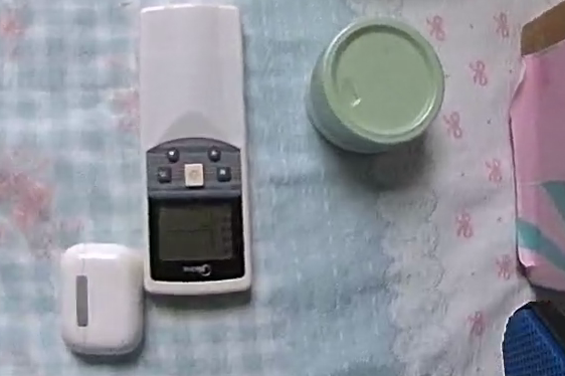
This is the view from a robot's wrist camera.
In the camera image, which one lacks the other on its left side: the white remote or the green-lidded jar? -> The white remote.
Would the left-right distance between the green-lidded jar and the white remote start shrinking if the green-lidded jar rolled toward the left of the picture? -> Yes.
